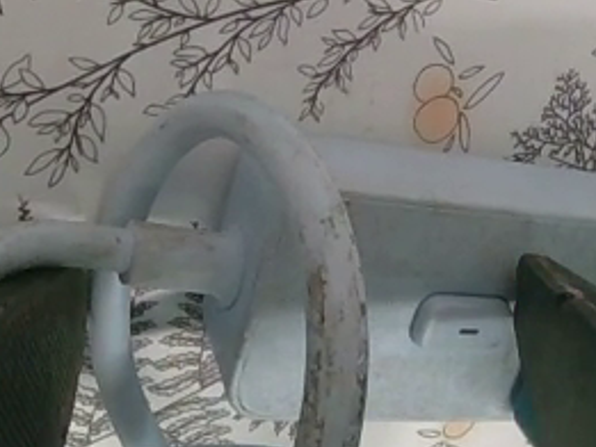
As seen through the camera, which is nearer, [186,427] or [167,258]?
[167,258]

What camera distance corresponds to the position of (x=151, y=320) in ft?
0.54

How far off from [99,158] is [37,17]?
26 mm

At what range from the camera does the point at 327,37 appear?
156mm

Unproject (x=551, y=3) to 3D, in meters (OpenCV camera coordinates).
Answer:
(0.050, -0.043, 0.174)

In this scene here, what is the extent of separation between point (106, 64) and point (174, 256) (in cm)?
3.2

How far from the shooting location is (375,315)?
5.88 inches

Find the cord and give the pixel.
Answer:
(307,363)

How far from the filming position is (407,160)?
0.16 meters

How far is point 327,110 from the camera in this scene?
0.16 metres

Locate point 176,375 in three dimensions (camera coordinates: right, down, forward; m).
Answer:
(-0.023, 0.029, 0.173)

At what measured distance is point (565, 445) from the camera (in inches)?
4.70

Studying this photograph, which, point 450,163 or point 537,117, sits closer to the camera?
point 450,163

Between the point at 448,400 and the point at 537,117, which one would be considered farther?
the point at 537,117

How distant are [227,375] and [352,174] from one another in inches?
1.49

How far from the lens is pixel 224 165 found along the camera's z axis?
0.15 meters

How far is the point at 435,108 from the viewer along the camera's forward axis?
172 mm

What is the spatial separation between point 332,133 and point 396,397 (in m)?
0.05
